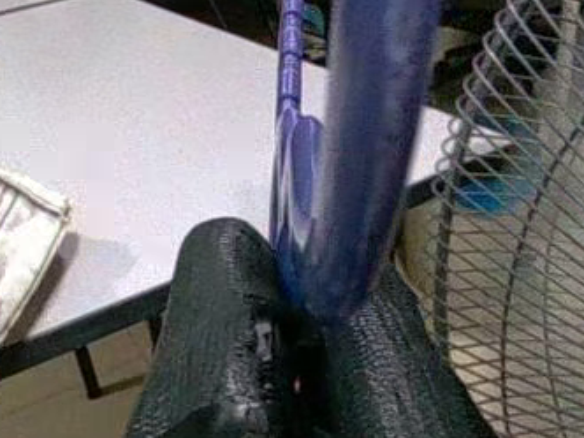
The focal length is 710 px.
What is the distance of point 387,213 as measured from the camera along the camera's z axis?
0.06m

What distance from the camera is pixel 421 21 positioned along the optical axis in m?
0.06

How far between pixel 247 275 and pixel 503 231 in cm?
21.2

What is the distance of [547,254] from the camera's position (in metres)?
0.26

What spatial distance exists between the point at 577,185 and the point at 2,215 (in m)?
0.24

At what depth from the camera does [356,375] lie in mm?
65

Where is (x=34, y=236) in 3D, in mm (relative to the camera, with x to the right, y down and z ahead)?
(-124, 9, 331)

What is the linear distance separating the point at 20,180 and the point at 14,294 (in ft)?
0.20

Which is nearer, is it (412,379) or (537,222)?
(412,379)

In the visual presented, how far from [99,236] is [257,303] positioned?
34.2 centimetres

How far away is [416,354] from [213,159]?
0.41m

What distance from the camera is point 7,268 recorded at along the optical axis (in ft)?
1.03

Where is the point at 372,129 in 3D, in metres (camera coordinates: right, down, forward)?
(0.007, -0.008, 0.065)

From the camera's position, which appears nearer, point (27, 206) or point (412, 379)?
point (412, 379)

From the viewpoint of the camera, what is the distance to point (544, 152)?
0.833 ft

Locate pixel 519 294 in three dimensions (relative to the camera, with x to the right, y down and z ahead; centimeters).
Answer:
(8.2, 2.7, 26.3)

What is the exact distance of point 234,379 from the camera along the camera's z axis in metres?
0.06

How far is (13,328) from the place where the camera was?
0.33m

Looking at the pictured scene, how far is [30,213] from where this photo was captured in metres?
0.34

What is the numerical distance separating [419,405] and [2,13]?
969 mm
